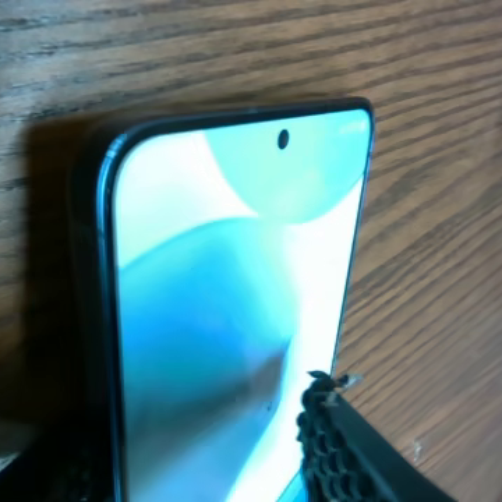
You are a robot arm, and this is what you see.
**Question:** How long is a straight line from the fingertips to the phone at (x=216, y=194)? (in cm) Roughly is fine. Reply in plain English.
**Answer:** The gap from the gripper tips to the phone at (x=216, y=194) is around 5cm.

